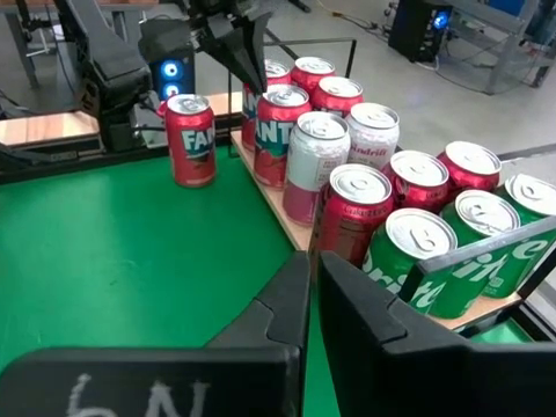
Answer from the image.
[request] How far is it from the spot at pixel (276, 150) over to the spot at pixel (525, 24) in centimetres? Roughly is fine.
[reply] 304 cm
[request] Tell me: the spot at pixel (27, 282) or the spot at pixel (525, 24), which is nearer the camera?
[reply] The spot at pixel (27, 282)
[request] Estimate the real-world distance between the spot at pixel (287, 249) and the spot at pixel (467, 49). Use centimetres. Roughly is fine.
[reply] 360 cm
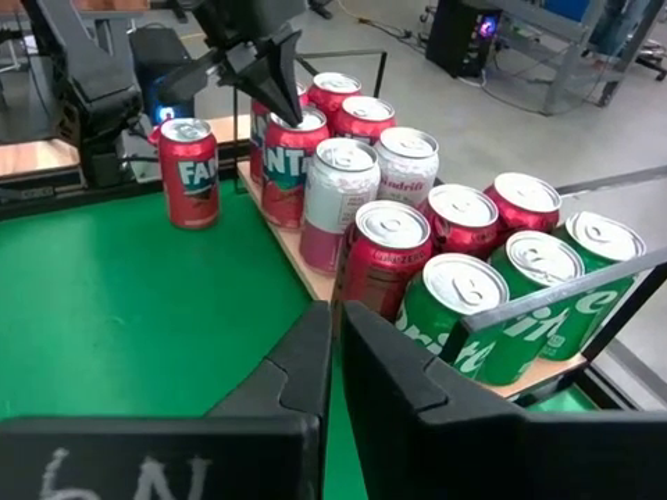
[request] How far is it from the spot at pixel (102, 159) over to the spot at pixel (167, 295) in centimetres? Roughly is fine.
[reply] 21 cm
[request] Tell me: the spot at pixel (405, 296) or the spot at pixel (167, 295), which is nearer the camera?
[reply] The spot at pixel (405, 296)
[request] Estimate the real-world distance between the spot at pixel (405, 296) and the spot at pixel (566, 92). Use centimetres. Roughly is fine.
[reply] 337 cm
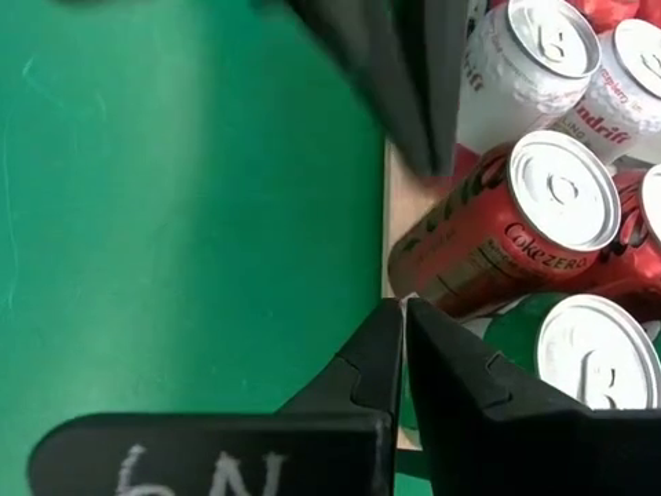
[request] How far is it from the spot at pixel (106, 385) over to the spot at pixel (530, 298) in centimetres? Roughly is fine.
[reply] 23 cm
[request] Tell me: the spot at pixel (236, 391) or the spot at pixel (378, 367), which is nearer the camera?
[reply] The spot at pixel (378, 367)
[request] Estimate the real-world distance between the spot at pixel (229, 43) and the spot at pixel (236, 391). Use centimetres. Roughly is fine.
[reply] 26 cm
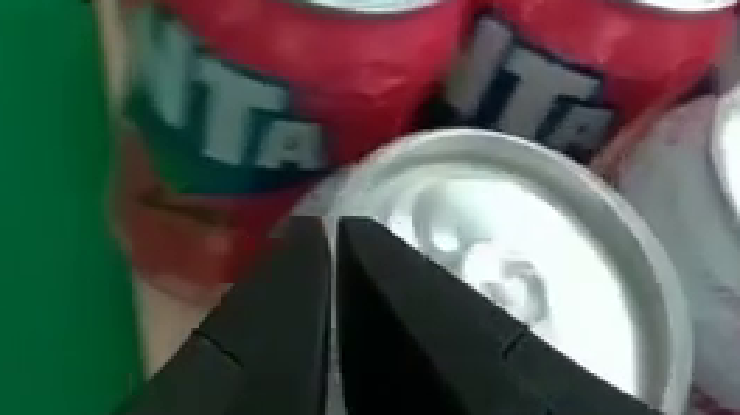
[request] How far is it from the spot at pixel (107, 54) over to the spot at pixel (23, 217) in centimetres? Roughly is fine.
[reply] 6 cm
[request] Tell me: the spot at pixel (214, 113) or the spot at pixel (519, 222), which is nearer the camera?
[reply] The spot at pixel (519, 222)
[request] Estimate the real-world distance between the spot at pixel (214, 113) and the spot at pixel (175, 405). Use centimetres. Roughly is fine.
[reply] 11 cm
